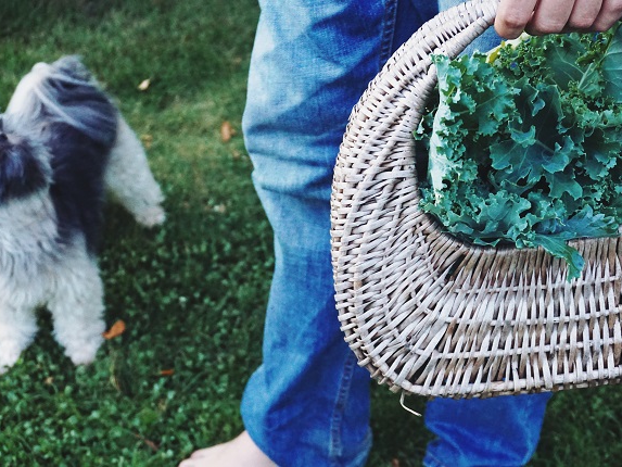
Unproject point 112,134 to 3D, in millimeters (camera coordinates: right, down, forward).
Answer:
(-769, -384, 2911)

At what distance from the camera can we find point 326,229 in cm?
185

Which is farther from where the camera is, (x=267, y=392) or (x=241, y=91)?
(x=241, y=91)

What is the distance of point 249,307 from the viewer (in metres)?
2.86

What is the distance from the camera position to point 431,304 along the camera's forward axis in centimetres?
126

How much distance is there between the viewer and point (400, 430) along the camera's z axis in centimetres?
246

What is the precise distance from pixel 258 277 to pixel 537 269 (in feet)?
5.86

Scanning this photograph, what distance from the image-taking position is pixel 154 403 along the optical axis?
2.57 m

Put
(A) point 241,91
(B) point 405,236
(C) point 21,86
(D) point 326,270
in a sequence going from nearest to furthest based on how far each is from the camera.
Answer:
(B) point 405,236, (D) point 326,270, (C) point 21,86, (A) point 241,91

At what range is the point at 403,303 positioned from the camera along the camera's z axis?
1.26 meters

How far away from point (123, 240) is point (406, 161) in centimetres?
211

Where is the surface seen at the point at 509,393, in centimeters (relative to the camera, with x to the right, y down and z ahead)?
(35, 29, 133)

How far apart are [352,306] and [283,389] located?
83 centimetres

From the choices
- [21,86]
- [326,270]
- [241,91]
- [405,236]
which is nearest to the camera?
[405,236]

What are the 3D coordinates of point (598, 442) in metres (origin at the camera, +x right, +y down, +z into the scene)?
(0.93, 0.67, 2.39)

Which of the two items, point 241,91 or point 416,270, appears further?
point 241,91

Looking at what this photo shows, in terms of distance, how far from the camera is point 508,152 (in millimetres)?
1207

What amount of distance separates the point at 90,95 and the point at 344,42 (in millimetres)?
1570

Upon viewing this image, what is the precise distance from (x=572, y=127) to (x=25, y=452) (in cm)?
199

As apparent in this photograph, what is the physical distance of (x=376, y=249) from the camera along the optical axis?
122cm

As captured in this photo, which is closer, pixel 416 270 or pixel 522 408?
pixel 416 270

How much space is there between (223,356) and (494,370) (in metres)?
1.54

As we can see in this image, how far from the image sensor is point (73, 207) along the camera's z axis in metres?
2.70
